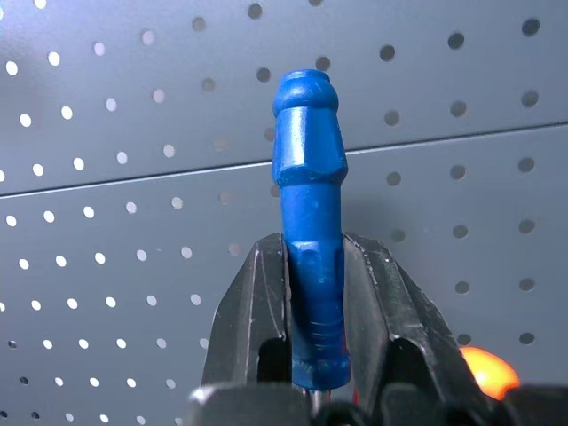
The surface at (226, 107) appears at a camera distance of 0.155 m.
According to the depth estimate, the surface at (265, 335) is 0.061 m from the camera.
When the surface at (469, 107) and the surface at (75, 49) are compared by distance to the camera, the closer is the surface at (469, 107).
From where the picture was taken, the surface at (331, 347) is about 0.091 m away.
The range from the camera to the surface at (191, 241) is 0.172 m.
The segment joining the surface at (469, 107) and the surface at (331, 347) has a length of 0.109 m.
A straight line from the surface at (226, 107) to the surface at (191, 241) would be 0.066 m long.
